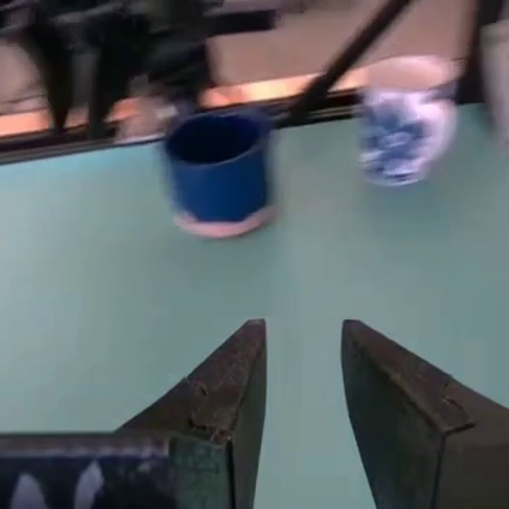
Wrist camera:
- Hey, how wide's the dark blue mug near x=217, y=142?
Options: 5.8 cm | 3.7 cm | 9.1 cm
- 9.1 cm
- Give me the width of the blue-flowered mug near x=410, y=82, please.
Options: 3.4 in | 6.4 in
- 3.4 in
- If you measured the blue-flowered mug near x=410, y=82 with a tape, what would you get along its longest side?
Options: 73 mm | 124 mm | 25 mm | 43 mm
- 124 mm
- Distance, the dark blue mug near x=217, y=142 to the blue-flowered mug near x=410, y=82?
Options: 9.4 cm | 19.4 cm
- 19.4 cm
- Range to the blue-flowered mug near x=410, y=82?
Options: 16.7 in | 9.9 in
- 16.7 in
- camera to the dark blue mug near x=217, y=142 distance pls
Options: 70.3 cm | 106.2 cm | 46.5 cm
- 46.5 cm
